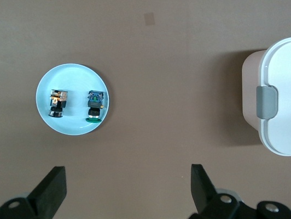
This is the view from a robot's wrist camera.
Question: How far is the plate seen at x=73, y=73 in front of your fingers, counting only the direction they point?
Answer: ~0.380 meters

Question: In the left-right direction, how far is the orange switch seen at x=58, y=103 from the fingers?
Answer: left 0.198 meters

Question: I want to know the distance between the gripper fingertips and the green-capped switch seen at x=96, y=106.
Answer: ~0.377 meters

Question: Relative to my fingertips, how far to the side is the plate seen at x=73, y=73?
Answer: left 0.166 meters

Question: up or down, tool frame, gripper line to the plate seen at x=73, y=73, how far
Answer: up 0.069 meters

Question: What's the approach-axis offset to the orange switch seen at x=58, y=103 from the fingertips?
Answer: ~0.353 meters

